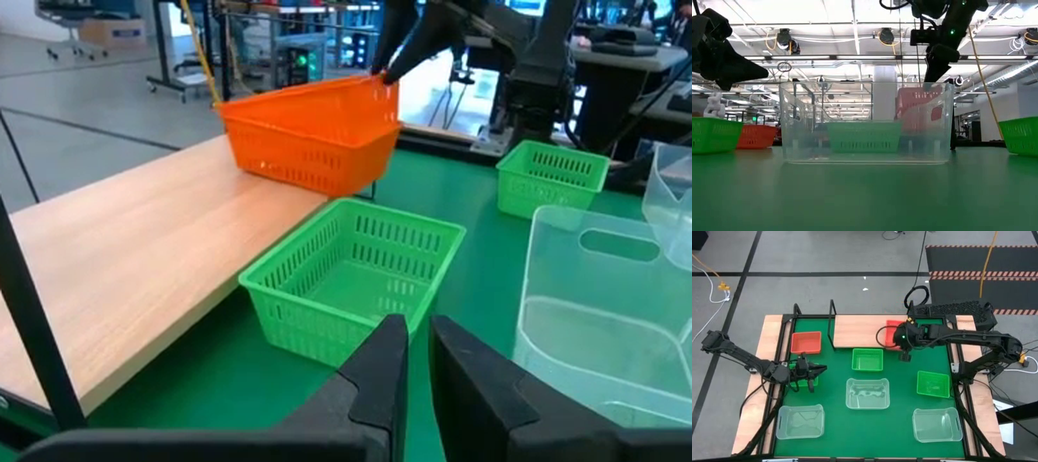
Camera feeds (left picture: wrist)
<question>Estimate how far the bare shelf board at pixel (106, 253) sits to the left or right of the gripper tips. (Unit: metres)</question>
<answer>Left: 0.186 metres.</answer>
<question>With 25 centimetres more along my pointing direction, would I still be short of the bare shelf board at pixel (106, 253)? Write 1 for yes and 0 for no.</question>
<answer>0</answer>
